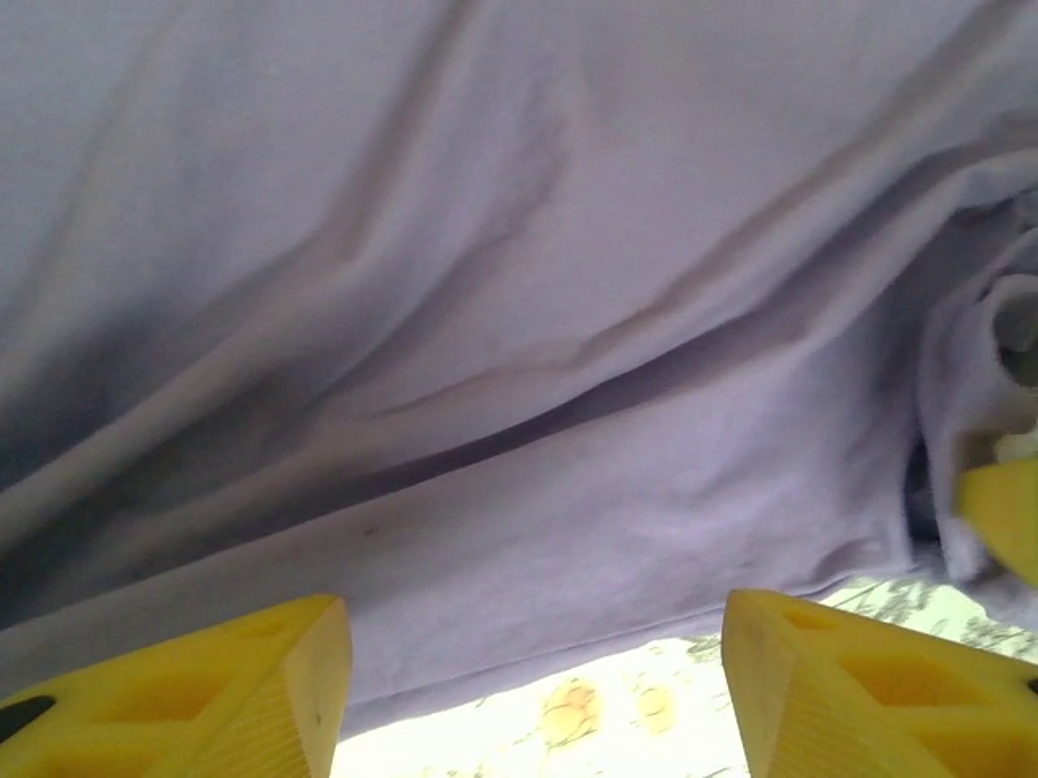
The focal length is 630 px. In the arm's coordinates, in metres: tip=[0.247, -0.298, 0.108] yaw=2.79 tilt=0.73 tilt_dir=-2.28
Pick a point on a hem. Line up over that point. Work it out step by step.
Hem: pixel (536, 658)
Spot straight below the gripper: (443, 580)
Gap right in the picture ≈ 0.028 m
Gap up in the picture ≈ -0.023 m
Picture right, in the arm's axes = (cos(yaw), sin(yaw)) = (cos(2.79), sin(2.79)) = (-0.939, 0.344)
Picture up, in the arm's axes = (-sin(yaw), cos(yaw)) = (-0.344, -0.939)
Move = gap right × picture right + gap up × picture up = 0.028 × (-0.939, 0.344) + (-0.023) × (-0.344, -0.939) = (-0.018, 0.031) m
Goal = tip + move = (0.247, -0.298) + (-0.018, 0.031) = (0.229, -0.267) m
Distance to move = √((-0.018)² + 0.031²) = 0.036 m
Lined up before moving (within 0.02 m)? 0.036 ≥ 0.02, so no
